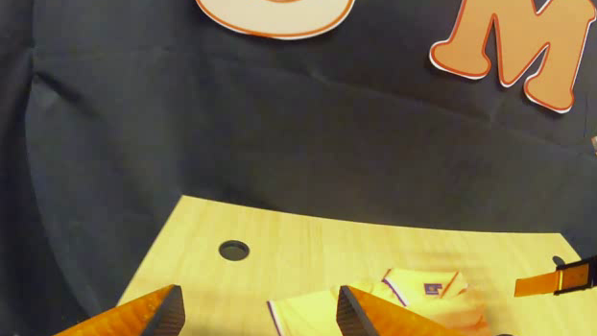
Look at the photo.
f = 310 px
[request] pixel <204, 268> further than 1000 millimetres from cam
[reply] nope
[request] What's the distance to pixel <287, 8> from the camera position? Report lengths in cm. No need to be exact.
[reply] 43
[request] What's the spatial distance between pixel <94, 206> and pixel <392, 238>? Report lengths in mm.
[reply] 643
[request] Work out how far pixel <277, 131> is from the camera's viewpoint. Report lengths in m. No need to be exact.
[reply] 0.56
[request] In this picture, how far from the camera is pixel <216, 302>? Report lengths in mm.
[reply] 416
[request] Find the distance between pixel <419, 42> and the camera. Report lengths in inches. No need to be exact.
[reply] 17
